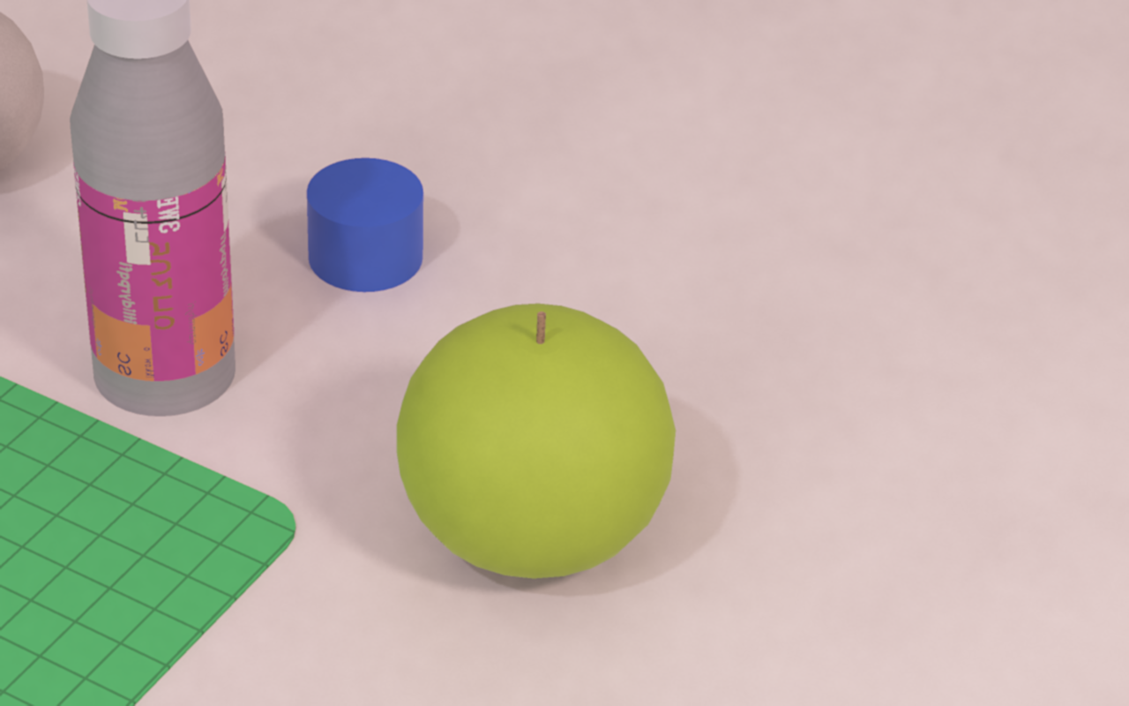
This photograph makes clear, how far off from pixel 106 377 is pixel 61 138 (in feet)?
0.493

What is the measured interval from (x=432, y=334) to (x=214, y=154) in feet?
0.392

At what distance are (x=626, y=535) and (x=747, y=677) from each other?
55mm

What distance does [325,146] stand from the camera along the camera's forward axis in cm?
98.0

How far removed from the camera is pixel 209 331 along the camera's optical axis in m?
0.849

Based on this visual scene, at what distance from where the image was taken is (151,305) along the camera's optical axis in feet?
2.730

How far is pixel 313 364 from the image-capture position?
885 millimetres

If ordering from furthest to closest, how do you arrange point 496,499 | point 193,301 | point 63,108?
point 63,108
point 193,301
point 496,499

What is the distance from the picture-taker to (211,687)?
0.772 m

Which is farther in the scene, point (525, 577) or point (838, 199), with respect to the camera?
point (838, 199)

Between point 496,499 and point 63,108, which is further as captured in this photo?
point 63,108

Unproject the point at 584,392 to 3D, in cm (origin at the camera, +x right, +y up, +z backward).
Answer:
(0.6, -1.1, -76.7)

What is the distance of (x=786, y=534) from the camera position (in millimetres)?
831

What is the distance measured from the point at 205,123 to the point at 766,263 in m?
0.226

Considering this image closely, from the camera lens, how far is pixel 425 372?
78.5 centimetres

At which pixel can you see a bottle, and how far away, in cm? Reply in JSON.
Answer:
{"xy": [153, 212], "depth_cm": 80.9}

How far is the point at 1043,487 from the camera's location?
85.3 centimetres

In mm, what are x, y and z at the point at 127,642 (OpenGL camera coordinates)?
(-128, -85, -783)
